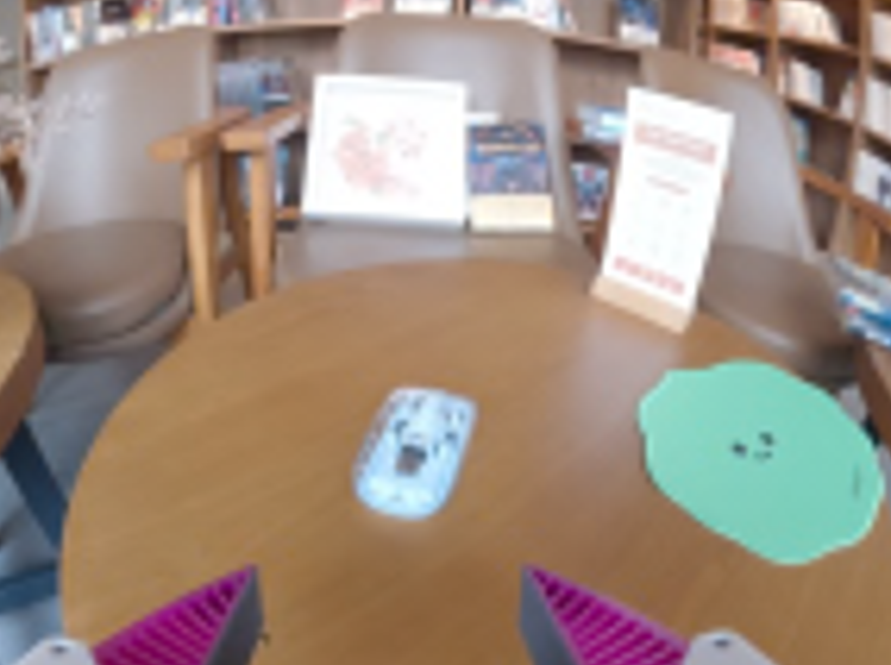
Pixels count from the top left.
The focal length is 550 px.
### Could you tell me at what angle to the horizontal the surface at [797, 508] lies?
approximately 1°

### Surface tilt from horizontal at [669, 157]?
approximately 88°

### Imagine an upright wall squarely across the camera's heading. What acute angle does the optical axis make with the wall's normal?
approximately 31°

